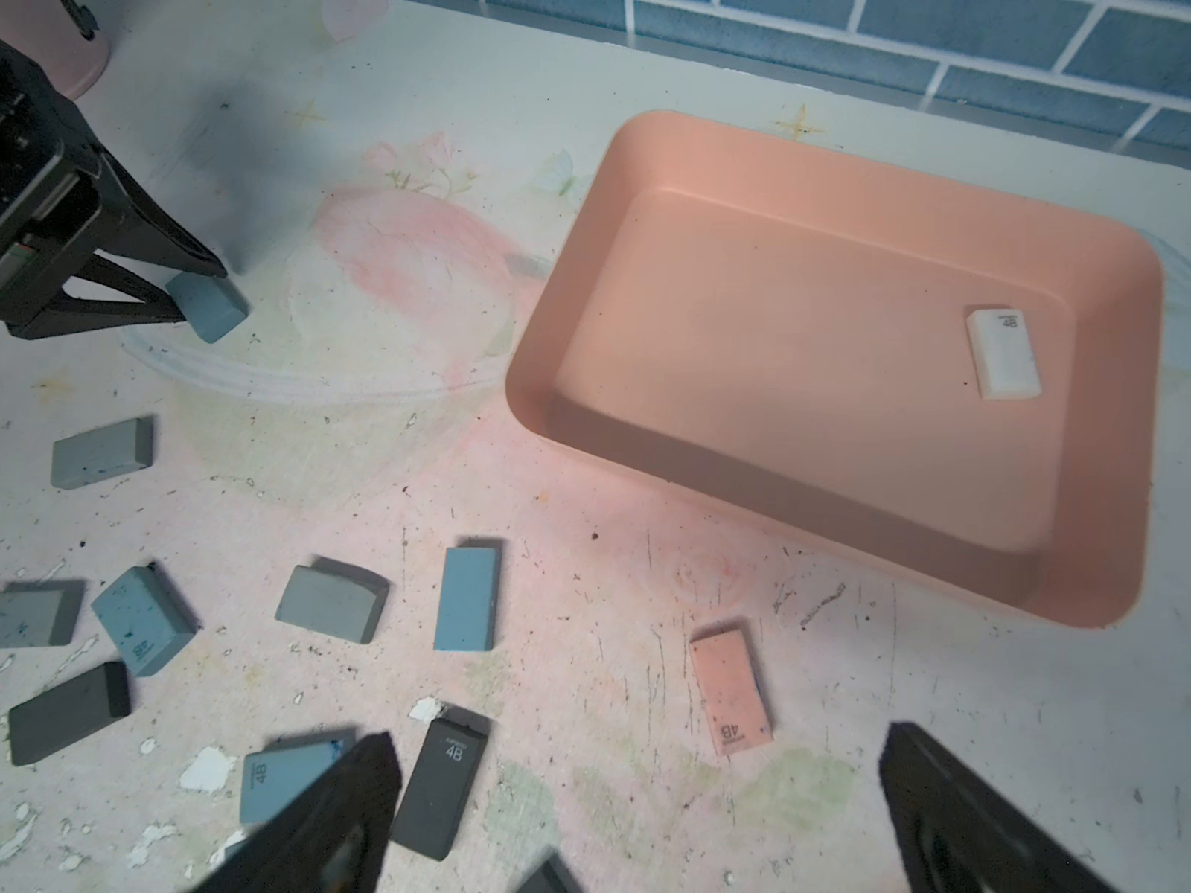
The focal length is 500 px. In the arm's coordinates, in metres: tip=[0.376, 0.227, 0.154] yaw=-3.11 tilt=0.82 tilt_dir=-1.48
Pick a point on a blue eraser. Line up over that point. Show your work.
Blue eraser: pixel (147, 624)
Where the gripper would land: (646, 697)
Gap right in the image ≈ -0.237 m
Gap up in the image ≈ 0.028 m
Image right, in the arm's axes = (cos(yaw), sin(yaw)) = (cos(-3.11), sin(-3.11)) = (-1.000, -0.032)
Image up, in the arm's axes = (-sin(yaw), cos(yaw)) = (0.032, -1.000)
Move = gap right × image right + gap up × image up = -0.237 × (-1.000, -0.032) + 0.028 × (0.032, -1.000) = (0.238, -0.020) m
New position = tip + move = (0.376, 0.227) + (0.238, -0.020) = (0.614, 0.207) m
Distance to move = √(0.238² + (-0.020)²) = 0.239 m
Lined up before the move (within 0.02 m)? 0.239 ≥ 0.02, so no
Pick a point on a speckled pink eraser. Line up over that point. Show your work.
Speckled pink eraser: pixel (732, 705)
Where the gripper would land: (646, 697)
Gap right in the image ≈ 0.037 m
Gap up in the image ≈ -0.002 m
Image right, in the arm's axes = (cos(yaw), sin(yaw)) = (cos(-3.11), sin(-3.11)) = (-1.000, -0.032)
Image up, in the arm's axes = (-sin(yaw), cos(yaw)) = (0.032, -1.000)
Move = gap right × image right + gap up × image up = 0.037 × (-1.000, -0.032) + (-0.002) × (0.032, -1.000) = (-0.037, 0.001) m
New position = tip + move = (0.376, 0.227) + (-0.037, 0.001) = (0.339, 0.228) m
Distance to move = √((-0.037)² + 0.001²) = 0.037 m
Lined up before the move (within 0.02 m)? 0.037 ≥ 0.02, so no
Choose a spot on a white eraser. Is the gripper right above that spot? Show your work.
White eraser: pixel (1005, 361)
Where the gripper would land: (646, 697)
Gap right in the image ≈ 0.187 m
Gap up in the image ≈ 0.151 m
Image right, in the arm's axes = (cos(yaw), sin(yaw)) = (cos(-3.11), sin(-3.11)) = (-1.000, -0.032)
Image up, in the arm's axes = (-sin(yaw), cos(yaw)) = (0.032, -1.000)
Move = gap right × image right + gap up × image up = 0.187 × (-1.000, -0.032) + 0.151 × (0.032, -1.000) = (-0.182, -0.157) m
New position = tip + move = (0.376, 0.227) + (-0.182, -0.157) = (0.194, 0.070) m
Distance to move = √((-0.182)² + (-0.157)²) = 0.240 m
Lined up (within 0.02 m)? 0.240 ≥ 0.02, so no
